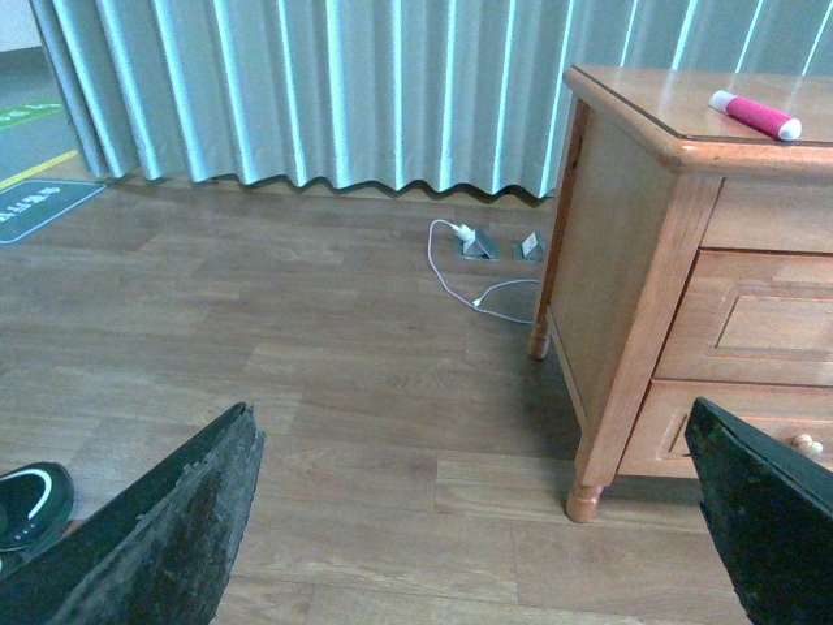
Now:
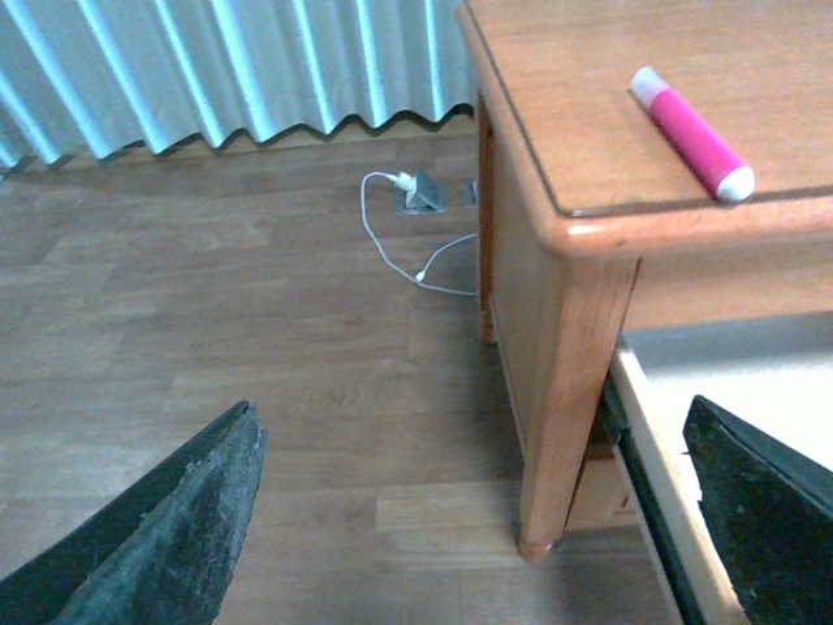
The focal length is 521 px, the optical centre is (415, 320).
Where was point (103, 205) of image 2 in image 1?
[194, 216]
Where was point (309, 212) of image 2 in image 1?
[377, 246]
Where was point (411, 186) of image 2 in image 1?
[470, 237]
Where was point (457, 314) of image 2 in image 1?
[509, 334]
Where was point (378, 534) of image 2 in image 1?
[438, 484]
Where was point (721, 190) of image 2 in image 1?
[781, 132]
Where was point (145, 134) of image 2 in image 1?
[241, 167]
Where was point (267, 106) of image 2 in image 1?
[350, 160]
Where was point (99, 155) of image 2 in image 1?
[196, 179]
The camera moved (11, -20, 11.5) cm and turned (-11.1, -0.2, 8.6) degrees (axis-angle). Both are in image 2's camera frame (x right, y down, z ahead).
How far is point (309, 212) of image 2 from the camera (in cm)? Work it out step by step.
Same point in image 1: (377, 246)
Lens distortion: small
Without the rotation = (377, 246) rotated by (11.1, 0.2, -8.6) degrees = (358, 146)
Parallax in y = 146 - 212 = -66 px
Pixels from centre = 146 - 320 = -174 px
Depth = (focal length * move down - pixels from centre * move ahead) / parallax = (521 * (-20) - (-174) * 11.5) / (-66) = (-10420 - (-2001)) / (-66) = -8419 / (-66) = 127.6 cm
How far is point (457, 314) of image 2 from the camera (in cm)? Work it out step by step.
Same point in image 1: (509, 334)
Lens distortion: small
Without the rotation = (509, 334) rotated by (11.1, 0.2, -8.6) degrees = (506, 218)
Parallax in y = 218 - 314 = -96 px
Pixels from centre = 218 - 320 = -102 px
Depth = (focal length * move down - pixels from centre * move ahead) / parallax = (521 * (-20) - (-102) * 11.5) / (-96) = (-10420 - (-1173)) / (-96) = -9247 / (-96) = 96.3 cm
